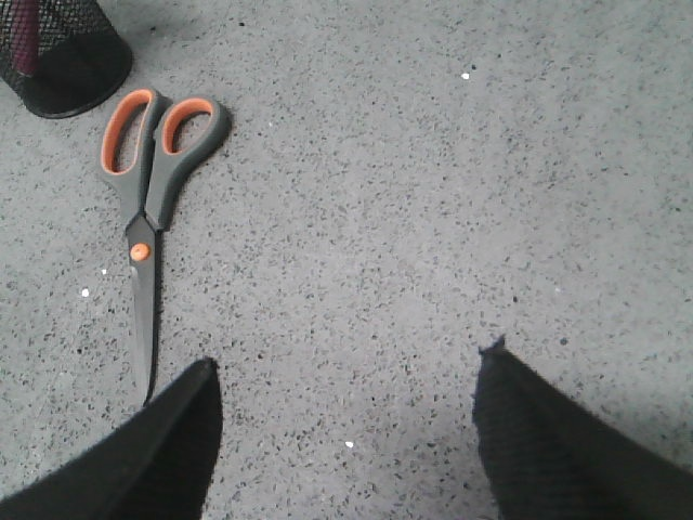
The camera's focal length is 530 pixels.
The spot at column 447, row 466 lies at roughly 8.5 inches from the camera.
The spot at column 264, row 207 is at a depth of 11.7 inches.
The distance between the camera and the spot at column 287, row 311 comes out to 10.3 inches.
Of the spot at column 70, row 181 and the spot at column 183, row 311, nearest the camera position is the spot at column 183, row 311.
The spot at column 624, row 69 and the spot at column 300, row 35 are 8.0 inches apart.
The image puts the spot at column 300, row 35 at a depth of 14.4 inches.
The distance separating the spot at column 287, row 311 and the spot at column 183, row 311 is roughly 2.2 inches.
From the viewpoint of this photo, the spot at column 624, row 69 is 11.8 inches away.
